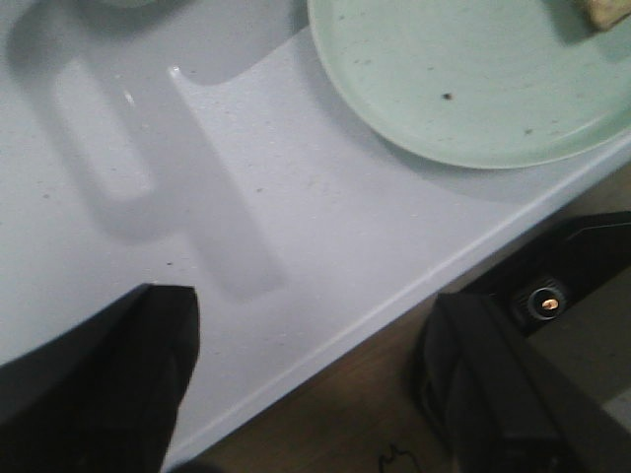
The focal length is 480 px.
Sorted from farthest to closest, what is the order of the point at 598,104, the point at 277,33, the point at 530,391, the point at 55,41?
the point at 55,41 > the point at 277,33 > the point at 598,104 > the point at 530,391

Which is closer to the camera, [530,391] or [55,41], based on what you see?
[530,391]

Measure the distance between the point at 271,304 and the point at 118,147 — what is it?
0.125 meters

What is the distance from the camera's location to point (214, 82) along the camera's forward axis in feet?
0.890

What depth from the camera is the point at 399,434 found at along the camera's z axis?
1.086m

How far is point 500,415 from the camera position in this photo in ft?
0.241

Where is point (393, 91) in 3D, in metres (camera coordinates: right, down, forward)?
(0.040, -0.064, 0.249)

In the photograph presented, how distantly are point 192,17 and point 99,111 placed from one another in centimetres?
7.6

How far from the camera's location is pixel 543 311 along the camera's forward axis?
0.857m

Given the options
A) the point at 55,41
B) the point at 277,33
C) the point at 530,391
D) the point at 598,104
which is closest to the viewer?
the point at 530,391

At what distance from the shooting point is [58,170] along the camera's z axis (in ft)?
0.925

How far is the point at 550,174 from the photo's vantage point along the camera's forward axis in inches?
9.37

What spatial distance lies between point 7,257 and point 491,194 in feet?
0.892

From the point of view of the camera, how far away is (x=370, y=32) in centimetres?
25.4

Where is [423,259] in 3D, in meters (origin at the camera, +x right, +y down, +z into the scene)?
(0.054, 0.023, 0.246)

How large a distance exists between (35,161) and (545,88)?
0.281 metres

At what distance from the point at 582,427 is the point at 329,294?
0.184 m

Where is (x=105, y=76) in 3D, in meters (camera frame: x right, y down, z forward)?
(-0.122, -0.080, 0.282)

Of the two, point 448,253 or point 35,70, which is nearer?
point 448,253

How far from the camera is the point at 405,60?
0.250 metres

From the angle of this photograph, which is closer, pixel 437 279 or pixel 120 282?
pixel 437 279

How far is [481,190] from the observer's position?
0.243 metres

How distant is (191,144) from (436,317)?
0.201 m
